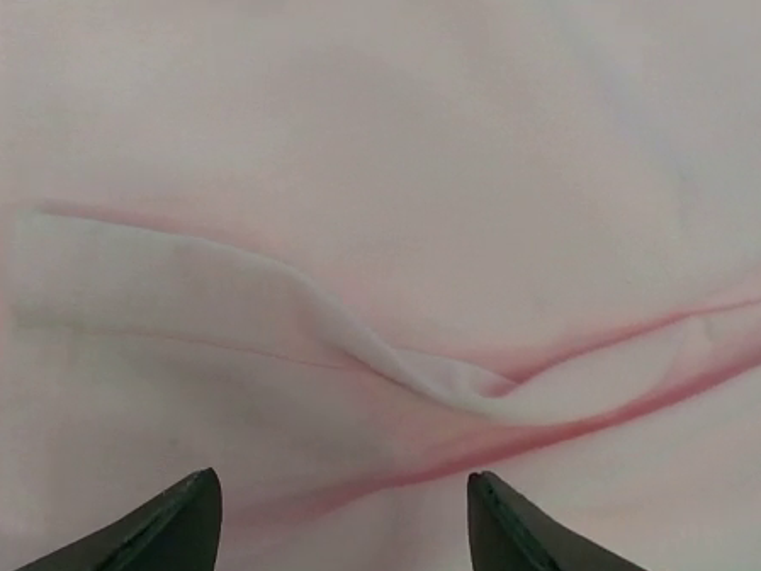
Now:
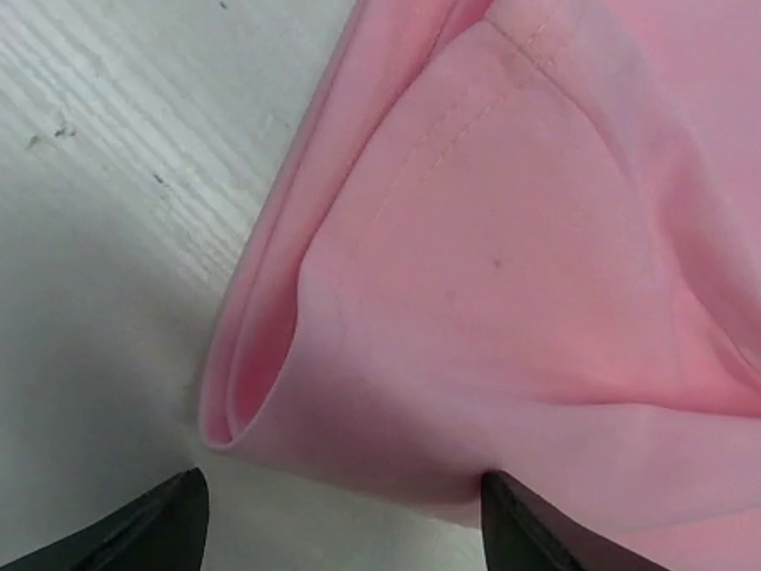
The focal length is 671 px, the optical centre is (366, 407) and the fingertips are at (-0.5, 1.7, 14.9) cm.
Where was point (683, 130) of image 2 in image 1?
[272, 269]
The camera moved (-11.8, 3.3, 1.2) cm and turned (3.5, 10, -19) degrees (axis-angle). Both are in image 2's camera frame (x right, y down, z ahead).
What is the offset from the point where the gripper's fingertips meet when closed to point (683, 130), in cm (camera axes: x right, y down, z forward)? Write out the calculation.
In image 1: (272, 269)
Lens distortion: small
Corrected for the turn = (272, 269) rotated by (-3.5, -10, 19) degrees = (198, 264)
Parallax in x = 198 - 683 = -485 px
Pixels from centre = 198 - 366 = -168 px
Depth = (focal length * move right - pixels from centre * move ahead) / parallax = (671 * (-11.8) - (-168) * 1.2) / (-485) = (-7917.8 - (-201.6)) / (-485) = -7716.2 / (-485) = 15.9 cm
Right of the camera ~ 7.6 cm
Down from the camera ~ -6.7 cm
Offset = (right, down, depth) - fingertips = (7.6, -6.7, 15.9) - (-0.5, 1.7, 14.9) = (8.1, -8.4, 1.0) cm
Is that point where the fingertips would close? no
